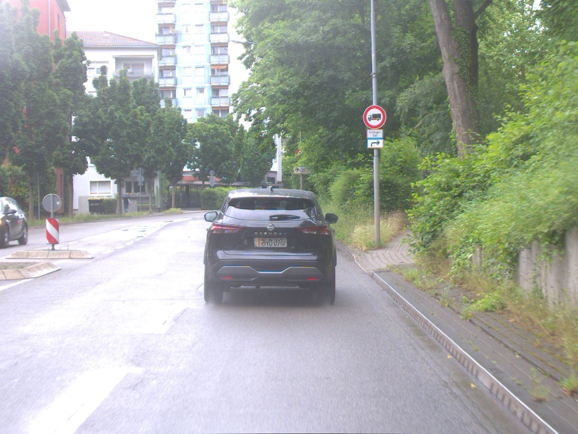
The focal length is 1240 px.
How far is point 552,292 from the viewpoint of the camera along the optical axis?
1227cm

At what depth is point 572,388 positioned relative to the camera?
8.60 meters

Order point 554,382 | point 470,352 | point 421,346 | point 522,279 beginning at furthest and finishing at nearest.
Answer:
point 522,279 → point 421,346 → point 470,352 → point 554,382

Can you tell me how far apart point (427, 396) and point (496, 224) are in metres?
6.84

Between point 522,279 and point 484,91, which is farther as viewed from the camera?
point 484,91

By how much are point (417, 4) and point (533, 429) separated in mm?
36832

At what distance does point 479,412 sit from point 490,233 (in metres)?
7.90

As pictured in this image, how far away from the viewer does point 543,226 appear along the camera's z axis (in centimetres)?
1169

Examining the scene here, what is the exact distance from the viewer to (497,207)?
52.6 ft

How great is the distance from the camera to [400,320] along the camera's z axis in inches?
591

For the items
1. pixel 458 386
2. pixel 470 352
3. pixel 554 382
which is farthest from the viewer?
pixel 470 352

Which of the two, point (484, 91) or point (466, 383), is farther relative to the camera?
point (484, 91)

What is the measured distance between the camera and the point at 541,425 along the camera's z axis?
8046 millimetres

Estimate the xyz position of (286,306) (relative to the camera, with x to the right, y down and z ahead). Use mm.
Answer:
(-36, 1156, 16183)

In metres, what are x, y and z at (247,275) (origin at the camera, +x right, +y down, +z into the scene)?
(-0.53, 0.74, 15.99)

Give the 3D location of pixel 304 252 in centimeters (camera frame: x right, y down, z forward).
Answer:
(20, 45, 1605)

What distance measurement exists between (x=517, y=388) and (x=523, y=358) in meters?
1.61

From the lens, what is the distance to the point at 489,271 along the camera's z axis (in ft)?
53.0

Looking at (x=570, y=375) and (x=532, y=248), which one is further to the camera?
(x=532, y=248)

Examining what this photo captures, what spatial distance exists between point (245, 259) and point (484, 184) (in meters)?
4.41

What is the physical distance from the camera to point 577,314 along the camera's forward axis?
420 inches

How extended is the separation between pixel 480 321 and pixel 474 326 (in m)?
0.32

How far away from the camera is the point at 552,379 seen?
914 cm
